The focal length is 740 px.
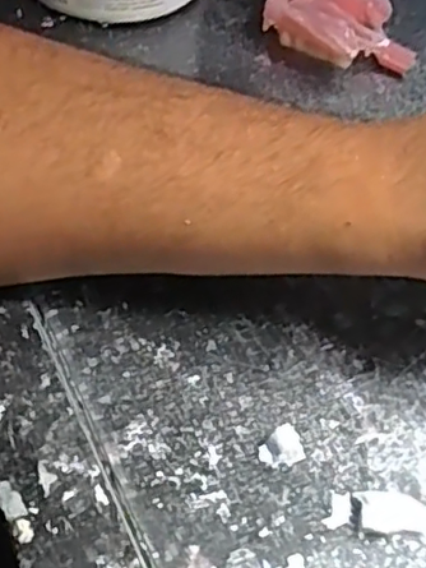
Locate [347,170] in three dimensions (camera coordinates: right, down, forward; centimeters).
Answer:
(3.6, -3.0, 20.6)

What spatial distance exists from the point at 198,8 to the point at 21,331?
0.197 metres

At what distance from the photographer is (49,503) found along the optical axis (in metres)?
0.206

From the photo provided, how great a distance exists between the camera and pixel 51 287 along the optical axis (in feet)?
0.819

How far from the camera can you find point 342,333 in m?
0.251

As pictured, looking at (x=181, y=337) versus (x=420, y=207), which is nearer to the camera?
(x=420, y=207)

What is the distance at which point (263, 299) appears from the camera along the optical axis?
10.11 inches

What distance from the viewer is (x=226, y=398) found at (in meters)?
0.232

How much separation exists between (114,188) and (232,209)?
0.110 ft

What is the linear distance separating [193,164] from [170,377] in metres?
0.068

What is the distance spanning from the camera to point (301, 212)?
20.9 centimetres

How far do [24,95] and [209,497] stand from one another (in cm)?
12.6

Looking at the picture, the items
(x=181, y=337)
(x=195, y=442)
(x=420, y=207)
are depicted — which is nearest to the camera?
(x=420, y=207)

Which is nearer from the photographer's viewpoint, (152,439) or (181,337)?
(152,439)

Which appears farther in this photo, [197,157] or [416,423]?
[416,423]

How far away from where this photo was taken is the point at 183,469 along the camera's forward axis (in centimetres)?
21.5

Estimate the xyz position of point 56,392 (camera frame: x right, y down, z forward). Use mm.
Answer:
(-50, 35, 230)

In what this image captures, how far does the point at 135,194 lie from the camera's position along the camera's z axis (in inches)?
8.25

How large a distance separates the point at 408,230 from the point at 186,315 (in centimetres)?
8.1

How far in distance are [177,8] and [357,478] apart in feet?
0.762

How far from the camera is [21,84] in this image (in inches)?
8.52

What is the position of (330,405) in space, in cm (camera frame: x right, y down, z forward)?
(3.8, 3.9, 23.4)

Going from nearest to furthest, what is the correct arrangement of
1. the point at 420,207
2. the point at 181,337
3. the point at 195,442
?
the point at 420,207 < the point at 195,442 < the point at 181,337
